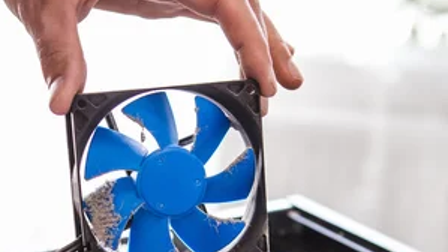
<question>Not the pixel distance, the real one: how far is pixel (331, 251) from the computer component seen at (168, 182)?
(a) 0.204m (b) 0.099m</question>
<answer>a</answer>
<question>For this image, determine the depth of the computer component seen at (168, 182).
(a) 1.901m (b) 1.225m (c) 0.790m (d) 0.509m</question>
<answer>c</answer>
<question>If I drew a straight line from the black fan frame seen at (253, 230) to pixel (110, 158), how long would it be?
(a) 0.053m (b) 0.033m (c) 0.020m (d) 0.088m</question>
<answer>d</answer>
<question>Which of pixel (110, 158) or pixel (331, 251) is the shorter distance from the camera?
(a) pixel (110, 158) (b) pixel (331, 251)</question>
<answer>a</answer>
